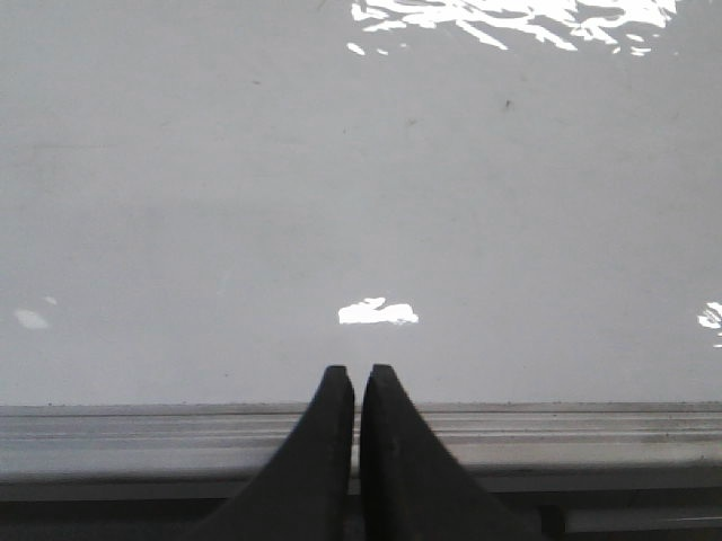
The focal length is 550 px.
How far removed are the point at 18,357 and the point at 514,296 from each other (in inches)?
5.76

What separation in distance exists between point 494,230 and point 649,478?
0.090 meters

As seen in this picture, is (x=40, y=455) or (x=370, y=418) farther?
(x=40, y=455)

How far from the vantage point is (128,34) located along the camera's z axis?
167mm

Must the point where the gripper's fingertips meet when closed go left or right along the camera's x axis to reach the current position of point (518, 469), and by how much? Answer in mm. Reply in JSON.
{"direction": "right", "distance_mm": 47}

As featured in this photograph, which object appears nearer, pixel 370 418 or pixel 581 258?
pixel 370 418

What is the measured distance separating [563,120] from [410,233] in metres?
0.061

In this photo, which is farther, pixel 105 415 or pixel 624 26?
pixel 624 26

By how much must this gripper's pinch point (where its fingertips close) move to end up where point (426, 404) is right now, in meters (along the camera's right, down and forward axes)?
(0.020, 0.014, 0.053)

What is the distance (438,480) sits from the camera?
7.4cm

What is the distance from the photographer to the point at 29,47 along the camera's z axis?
16.4 centimetres

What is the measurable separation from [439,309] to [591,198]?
0.060m

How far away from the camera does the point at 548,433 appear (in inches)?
6.80

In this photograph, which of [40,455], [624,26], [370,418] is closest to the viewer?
[370,418]

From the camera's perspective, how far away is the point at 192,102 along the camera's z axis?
0.168 m

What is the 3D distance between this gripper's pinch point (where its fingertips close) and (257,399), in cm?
5.8

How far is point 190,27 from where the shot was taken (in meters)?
0.169

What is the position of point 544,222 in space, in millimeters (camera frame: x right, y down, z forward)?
(57, -8, 175)

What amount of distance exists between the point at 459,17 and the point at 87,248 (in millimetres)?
133

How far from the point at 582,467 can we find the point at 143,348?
136 mm

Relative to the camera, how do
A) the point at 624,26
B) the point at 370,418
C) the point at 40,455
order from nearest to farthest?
the point at 370,418 → the point at 40,455 → the point at 624,26

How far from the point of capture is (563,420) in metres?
0.173

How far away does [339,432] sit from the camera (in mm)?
86

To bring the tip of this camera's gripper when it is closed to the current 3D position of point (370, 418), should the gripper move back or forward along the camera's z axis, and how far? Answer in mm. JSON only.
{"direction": "back", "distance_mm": 23}

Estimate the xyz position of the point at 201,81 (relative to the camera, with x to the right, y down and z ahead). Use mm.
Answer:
(-48, -50, 168)

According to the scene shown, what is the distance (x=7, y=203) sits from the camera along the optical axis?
0.161 metres

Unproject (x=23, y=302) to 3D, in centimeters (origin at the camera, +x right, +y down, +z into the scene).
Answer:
(-9.7, 1.6, 16.0)
